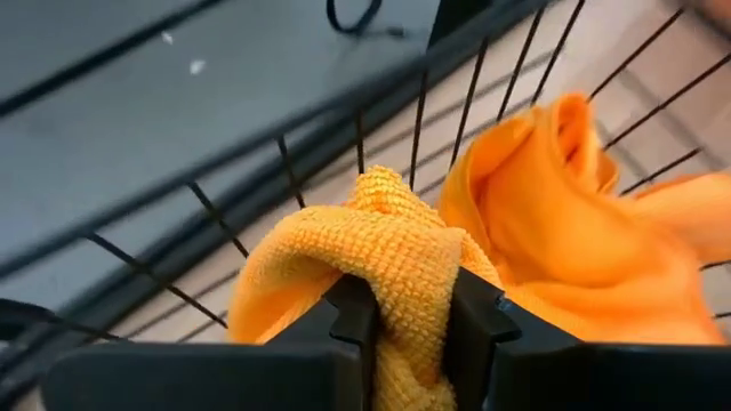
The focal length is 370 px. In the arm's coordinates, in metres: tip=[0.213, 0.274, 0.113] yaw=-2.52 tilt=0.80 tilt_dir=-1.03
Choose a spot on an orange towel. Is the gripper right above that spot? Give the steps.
Orange towel: at (403, 268)
Spot straight below the gripper: (402, 274)
Offset right in the picture: about -0.005 m
Offset up in the picture: about -0.007 m
Picture right, in the arm's axes = (cos(yaw), sin(yaw)) = (cos(-2.52), sin(-2.52)) = (-0.813, -0.582)
Picture up, in the arm's axes = (-sin(yaw), cos(yaw)) = (0.582, -0.813)
Move = offset right * picture right + offset up * picture up = -0.005 * (-0.813, -0.582) + (-0.007) * (0.582, -0.813) = (0.000, 0.009) m
New position = tip + move = (0.213, 0.274) + (0.000, 0.009) = (0.213, 0.283) m
Distance to move = sqrt(0.000^2 + 0.009^2) = 0.009 m
Lined up (within 0.02 m)? 0.009 < 0.02, so yes
